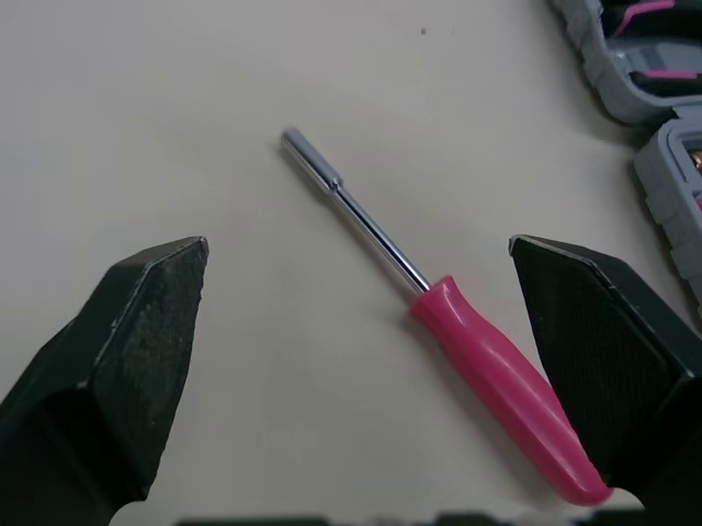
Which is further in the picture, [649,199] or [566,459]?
[649,199]

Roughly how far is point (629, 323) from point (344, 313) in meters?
0.109

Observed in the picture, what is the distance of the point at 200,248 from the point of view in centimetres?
9.4

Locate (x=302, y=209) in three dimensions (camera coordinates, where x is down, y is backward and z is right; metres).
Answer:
(-0.022, -0.176, -0.020)

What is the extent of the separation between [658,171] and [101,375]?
0.708ft

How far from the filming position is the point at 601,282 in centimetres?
6.7

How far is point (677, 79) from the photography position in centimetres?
19.8

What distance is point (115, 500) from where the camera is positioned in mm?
65

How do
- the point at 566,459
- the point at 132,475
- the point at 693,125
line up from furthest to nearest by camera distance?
1. the point at 693,125
2. the point at 566,459
3. the point at 132,475

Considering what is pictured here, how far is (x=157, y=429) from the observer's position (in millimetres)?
69

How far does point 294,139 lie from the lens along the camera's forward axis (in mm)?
188

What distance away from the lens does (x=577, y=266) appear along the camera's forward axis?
73mm

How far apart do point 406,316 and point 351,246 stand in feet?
0.115

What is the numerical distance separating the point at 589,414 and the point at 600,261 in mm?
26

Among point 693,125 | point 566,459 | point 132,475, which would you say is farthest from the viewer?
point 693,125

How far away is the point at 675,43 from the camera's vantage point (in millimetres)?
216

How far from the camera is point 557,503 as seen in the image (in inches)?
5.39

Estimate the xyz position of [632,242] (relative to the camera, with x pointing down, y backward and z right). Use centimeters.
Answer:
(-0.8, -17.7, 11.7)

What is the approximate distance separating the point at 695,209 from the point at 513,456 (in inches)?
4.92

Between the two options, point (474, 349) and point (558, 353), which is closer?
point (558, 353)

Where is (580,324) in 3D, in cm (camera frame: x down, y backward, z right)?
(1.1, -7.2, 3.9)

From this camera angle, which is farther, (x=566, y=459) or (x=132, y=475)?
(x=566, y=459)

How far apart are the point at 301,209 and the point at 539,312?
0.112m
